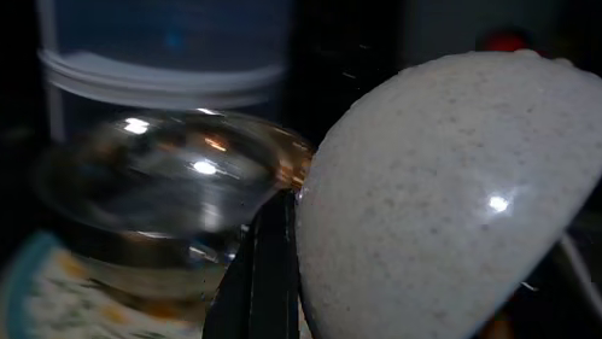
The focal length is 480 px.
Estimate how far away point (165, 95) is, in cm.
38.1
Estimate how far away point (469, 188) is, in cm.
6.0
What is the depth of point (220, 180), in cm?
33.6
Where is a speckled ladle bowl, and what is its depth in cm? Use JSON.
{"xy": [453, 176], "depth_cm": 6.2}
